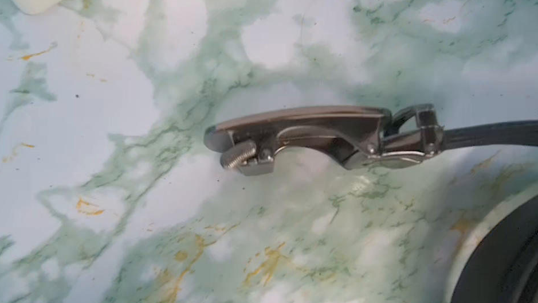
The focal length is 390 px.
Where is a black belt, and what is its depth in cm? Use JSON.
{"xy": [525, 247], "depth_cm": 13.9}
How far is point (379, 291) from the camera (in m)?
0.169
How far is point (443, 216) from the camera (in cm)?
17.4
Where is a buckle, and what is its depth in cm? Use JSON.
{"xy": [357, 135], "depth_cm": 16.0}
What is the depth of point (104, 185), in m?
0.170
